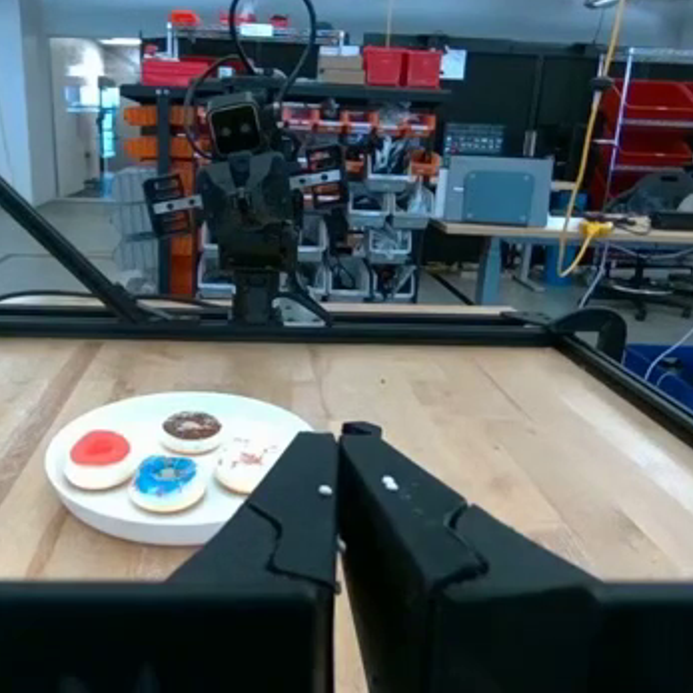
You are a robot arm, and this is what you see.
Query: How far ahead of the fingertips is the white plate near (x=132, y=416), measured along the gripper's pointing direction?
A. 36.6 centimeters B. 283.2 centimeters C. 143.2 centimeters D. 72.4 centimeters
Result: A
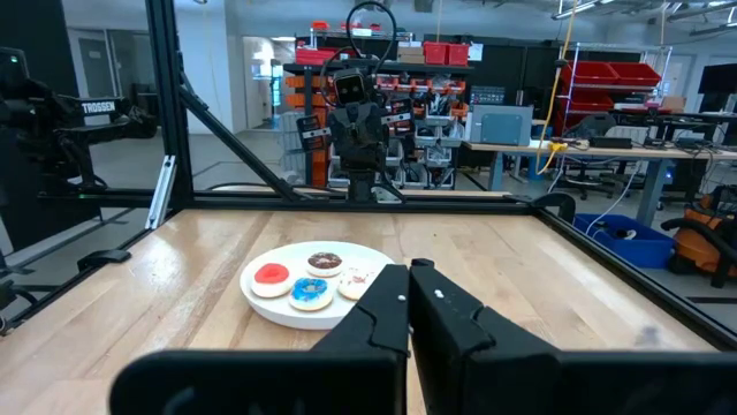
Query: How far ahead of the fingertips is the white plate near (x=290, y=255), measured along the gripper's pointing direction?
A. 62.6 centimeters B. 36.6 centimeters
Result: B
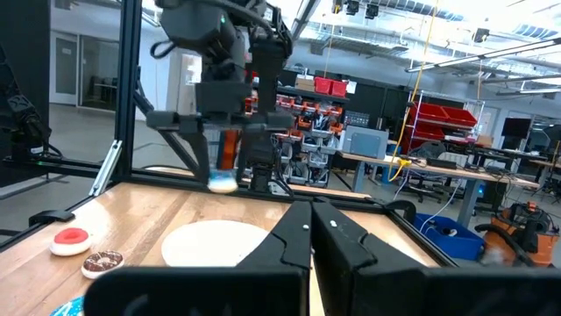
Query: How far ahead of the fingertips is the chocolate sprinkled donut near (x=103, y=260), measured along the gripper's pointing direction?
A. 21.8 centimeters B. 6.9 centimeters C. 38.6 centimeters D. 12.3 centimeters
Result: A
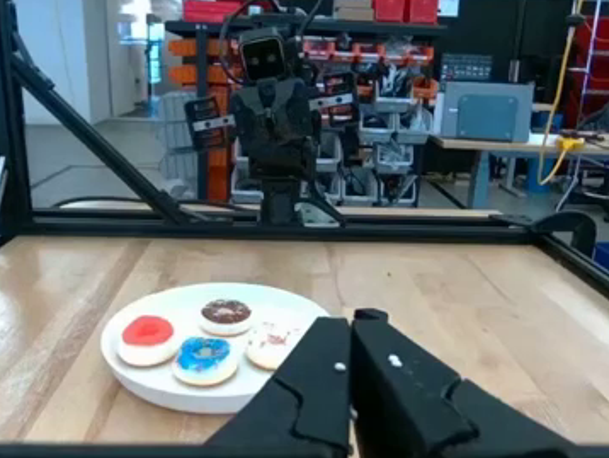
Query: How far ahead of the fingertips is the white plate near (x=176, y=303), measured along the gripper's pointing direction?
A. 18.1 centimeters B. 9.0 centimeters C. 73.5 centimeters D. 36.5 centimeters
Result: D
